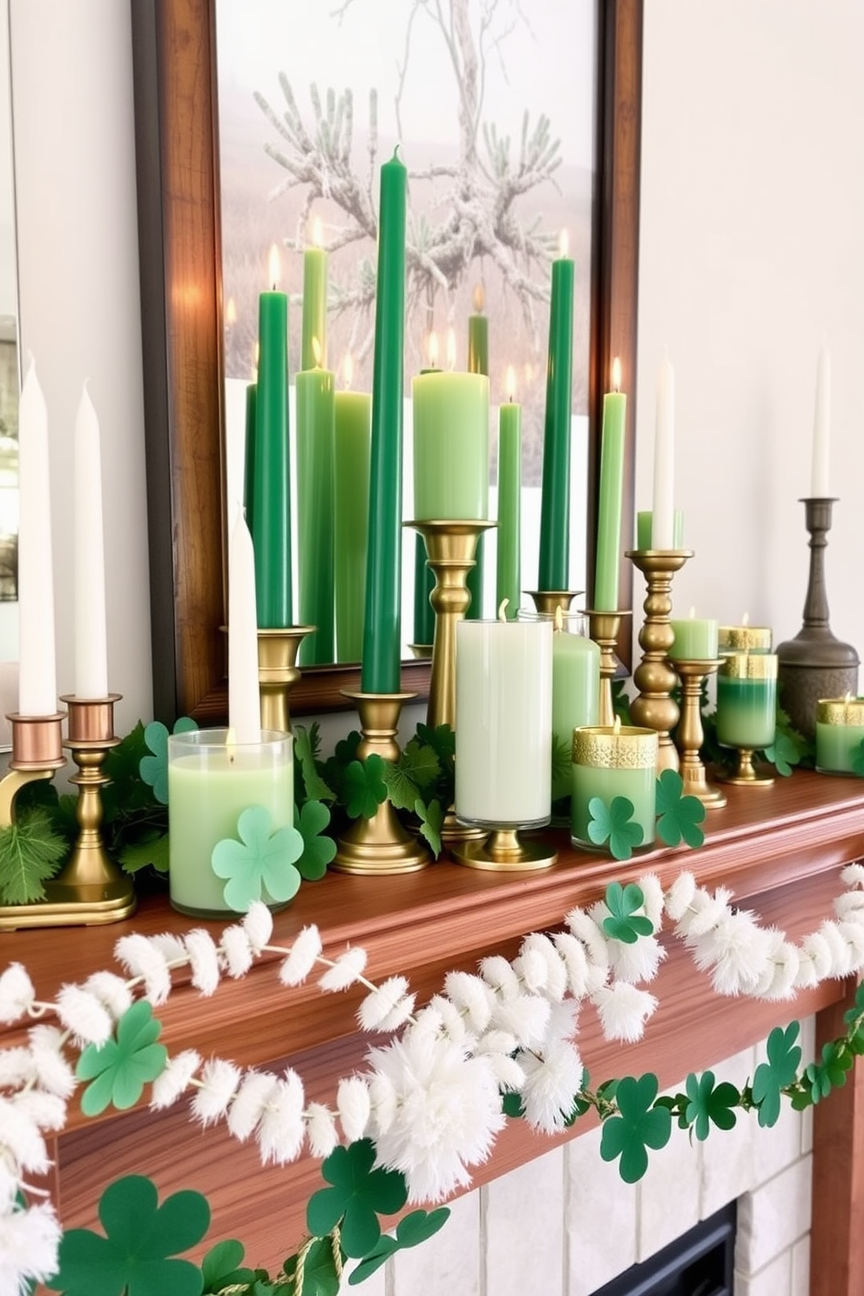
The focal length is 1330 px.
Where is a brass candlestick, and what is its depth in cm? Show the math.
Location: (656, 651)
Edges: (658, 550), (658, 772)
Apparent span = 772 - 550 = 222 px
Actual span ~ 16.2 cm
Depth = focal length * actual span / apparent span = 1330 * 16.2 / 222 = 97.1 cm
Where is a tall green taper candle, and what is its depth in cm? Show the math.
Location: (388, 445)
Edges: (380, 690), (395, 153)
Apparent span = sqrt((395 - 380)**2 + (690 - 153)**2) = 537 px
Actual span ~ 31.7 cm
Depth = focal length * actual span / apparent span = 1330 * 31.7 / 537 = 78.5 cm
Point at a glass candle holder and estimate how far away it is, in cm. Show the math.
Location: (219, 806)
Edges: (178, 910), (263, 730)
Apparent span = sqrt((263 - 178)**2 + (910 - 730)**2) = 199 px
Actual span ~ 10.3 cm
Depth = focal length * actual span / apparent span = 1330 * 10.3 / 199 = 68.8 cm
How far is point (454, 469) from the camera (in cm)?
81.0
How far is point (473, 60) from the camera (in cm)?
97.8
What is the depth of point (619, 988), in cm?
80.8
